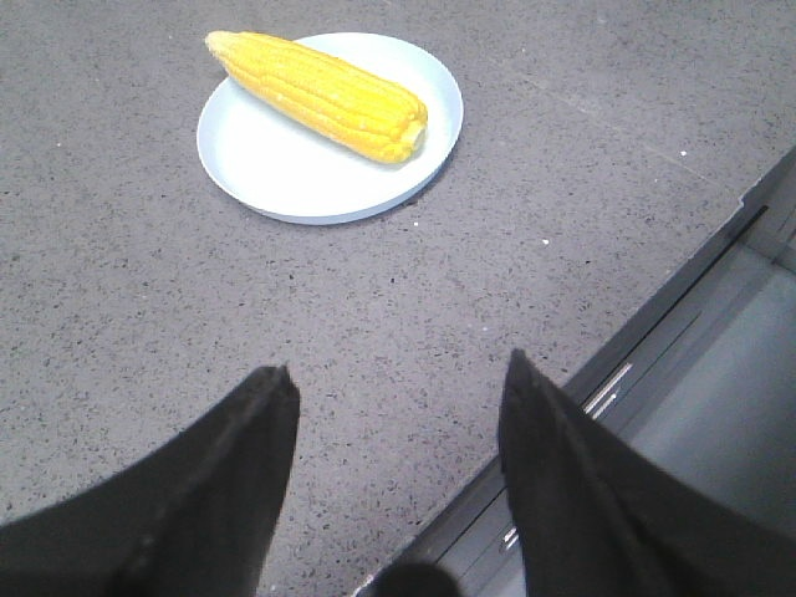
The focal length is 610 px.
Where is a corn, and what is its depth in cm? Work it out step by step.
Location: (357, 108)
Edges: (298, 121), (330, 56)
Size in the image = sqrt((330 - 298)^2 + (121 - 56)^2) = 72 px
Real size ≈ 4.7 cm
Distance from the camera = focal length * real size / size in the image = 610 * 4.7 / 72 = 39.8 cm
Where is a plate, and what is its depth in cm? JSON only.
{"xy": [275, 164], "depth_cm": 41.9}
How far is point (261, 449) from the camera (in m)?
0.101
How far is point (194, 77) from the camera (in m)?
0.488
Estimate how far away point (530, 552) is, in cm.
10.5
